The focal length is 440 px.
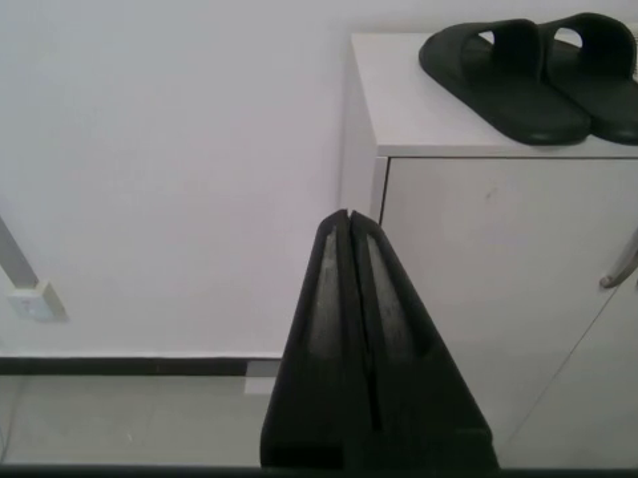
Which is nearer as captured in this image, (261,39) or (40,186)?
(261,39)

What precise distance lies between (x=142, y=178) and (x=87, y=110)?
0.432 ft

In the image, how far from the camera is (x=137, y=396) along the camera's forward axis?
105.2cm

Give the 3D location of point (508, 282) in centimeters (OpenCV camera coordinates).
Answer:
(19.8, 4.6, 45.6)

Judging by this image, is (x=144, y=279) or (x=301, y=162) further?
(x=144, y=279)

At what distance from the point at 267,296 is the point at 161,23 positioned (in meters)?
0.549

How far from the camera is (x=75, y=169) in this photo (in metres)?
0.705

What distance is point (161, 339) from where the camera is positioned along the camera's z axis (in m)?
1.013

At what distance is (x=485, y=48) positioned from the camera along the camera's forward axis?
455 mm

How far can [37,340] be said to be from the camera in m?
1.003

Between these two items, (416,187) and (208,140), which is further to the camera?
(208,140)

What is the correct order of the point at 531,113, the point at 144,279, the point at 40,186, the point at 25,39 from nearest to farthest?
1. the point at 531,113
2. the point at 25,39
3. the point at 40,186
4. the point at 144,279

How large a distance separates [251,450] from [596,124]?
2.863 feet

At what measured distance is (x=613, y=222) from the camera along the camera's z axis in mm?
408

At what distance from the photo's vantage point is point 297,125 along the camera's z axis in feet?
2.194

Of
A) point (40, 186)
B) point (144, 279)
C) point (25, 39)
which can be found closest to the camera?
point (25, 39)

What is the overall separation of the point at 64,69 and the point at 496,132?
1.910 ft

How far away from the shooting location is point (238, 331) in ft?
3.276

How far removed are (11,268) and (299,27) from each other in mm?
711

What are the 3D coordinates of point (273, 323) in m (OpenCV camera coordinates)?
(-0.107, 0.193, 0.984)

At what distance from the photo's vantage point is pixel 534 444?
2.495 feet

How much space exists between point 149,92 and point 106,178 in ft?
0.593

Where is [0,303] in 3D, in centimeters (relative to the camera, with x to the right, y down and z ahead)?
(-68.7, 13.9, 91.2)
